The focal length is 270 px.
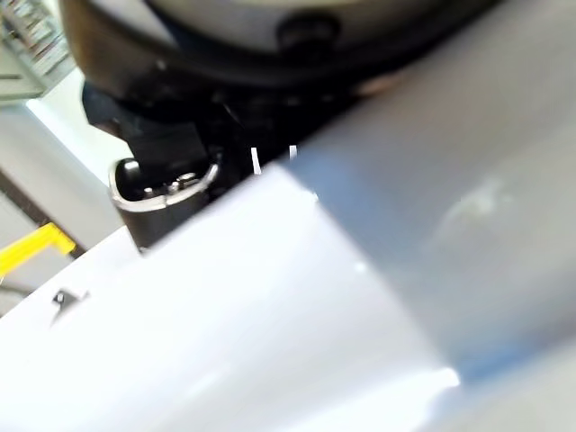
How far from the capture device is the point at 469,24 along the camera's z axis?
4.2 centimetres

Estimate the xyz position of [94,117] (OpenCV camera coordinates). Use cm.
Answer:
(-4.7, -2.6, 6.4)

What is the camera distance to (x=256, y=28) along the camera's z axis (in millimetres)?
37

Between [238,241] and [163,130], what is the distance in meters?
0.033

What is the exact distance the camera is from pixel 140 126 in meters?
0.064

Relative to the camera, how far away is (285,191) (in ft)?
0.214

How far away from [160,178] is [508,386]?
8.8 centimetres

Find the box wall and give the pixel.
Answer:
[271,298]

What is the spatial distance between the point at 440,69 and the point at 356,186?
0.023 meters

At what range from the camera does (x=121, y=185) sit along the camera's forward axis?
0.079 metres

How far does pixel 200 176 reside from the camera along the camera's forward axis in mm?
73

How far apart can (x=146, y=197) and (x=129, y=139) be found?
0.017 m

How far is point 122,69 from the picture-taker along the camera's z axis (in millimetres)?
45

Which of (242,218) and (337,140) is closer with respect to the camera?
(337,140)

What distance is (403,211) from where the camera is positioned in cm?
4.6

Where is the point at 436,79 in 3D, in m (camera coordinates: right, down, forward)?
(0.024, -0.024, 0.044)

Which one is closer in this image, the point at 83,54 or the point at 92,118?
the point at 83,54
